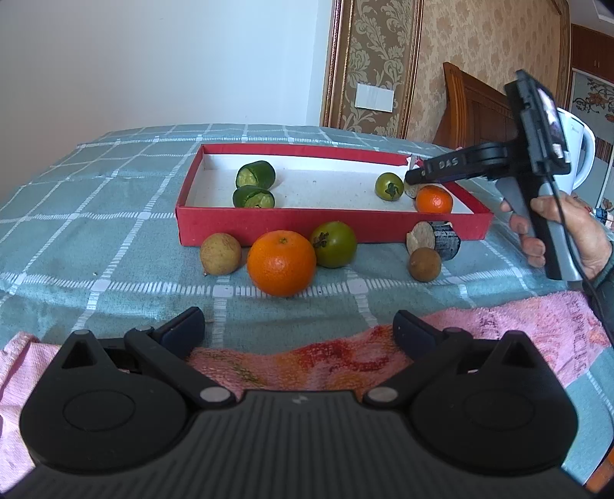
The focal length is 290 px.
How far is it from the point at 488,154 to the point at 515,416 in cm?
22.2

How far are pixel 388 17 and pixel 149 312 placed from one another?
111.2 cm

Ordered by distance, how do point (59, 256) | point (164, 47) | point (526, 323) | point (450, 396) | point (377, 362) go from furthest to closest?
point (164, 47) → point (59, 256) → point (526, 323) → point (377, 362) → point (450, 396)

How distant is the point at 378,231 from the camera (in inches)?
9.00

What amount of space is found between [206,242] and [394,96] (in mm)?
1022

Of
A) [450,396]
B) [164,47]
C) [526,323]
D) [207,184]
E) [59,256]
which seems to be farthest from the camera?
[164,47]

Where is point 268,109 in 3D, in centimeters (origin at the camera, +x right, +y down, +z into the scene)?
(-10.1, -44.1, 87.2)

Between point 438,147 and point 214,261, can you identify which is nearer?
point 214,261

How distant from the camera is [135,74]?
2.088ft

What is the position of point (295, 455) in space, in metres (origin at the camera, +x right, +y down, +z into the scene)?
(-0.001, 0.039, 0.042)

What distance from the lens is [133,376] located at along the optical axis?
0.06 metres

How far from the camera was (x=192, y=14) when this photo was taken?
0.60m

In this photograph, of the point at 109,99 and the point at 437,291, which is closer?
the point at 437,291

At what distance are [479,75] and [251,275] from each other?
1645mm

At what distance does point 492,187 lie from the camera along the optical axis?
0.48 meters

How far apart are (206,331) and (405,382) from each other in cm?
11.3

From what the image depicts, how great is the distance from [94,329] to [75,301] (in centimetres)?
3.4

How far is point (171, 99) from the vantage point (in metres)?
0.73

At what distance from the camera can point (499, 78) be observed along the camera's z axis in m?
1.18

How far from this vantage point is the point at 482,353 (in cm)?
7.9

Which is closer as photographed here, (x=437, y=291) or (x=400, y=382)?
(x=400, y=382)

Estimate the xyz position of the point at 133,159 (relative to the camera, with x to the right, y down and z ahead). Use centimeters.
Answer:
(-25.9, -13.0, 38.1)

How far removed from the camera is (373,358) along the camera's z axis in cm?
12.4
